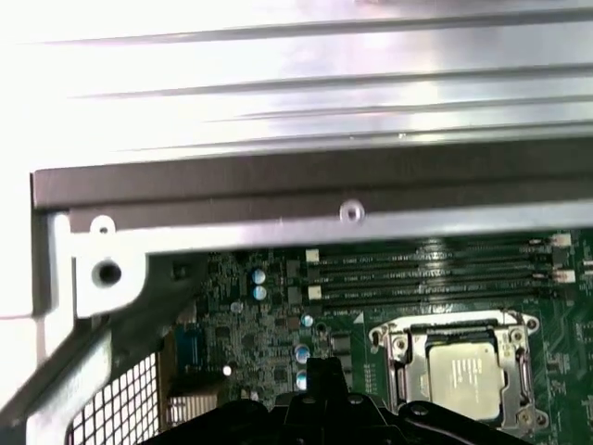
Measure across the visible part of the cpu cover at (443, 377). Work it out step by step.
Actual size: about 8.2 cm
Endpoints: (389, 382), (530, 371)
Apparent size = sqrt((530 - 389)^2 + (382 - 371)^2) = 141 px
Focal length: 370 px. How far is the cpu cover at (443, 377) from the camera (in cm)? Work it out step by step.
Distance = focal length * actual size / apparent size = 370 * 8.2 / 141 = 21.5 cm
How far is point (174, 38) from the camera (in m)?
0.255
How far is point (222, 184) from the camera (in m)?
0.072
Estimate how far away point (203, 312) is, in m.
0.219
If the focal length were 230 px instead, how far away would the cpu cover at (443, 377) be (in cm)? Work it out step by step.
Distance = focal length * actual size / apparent size = 230 * 8.2 / 141 = 13.4 cm
